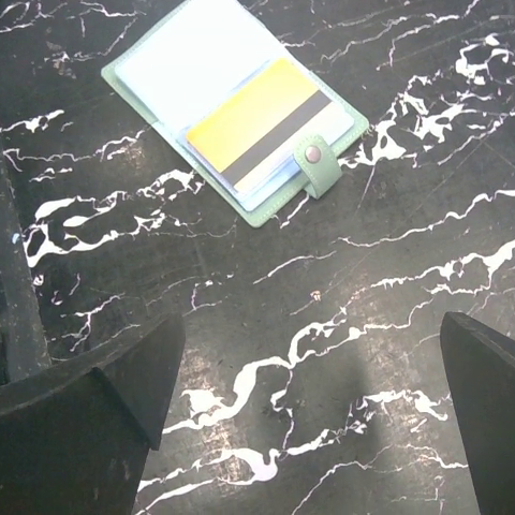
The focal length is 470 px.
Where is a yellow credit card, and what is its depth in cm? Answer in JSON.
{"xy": [280, 109], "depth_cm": 30.0}
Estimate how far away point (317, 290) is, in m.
0.284
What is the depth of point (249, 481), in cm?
25.9
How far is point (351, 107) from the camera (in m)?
0.308
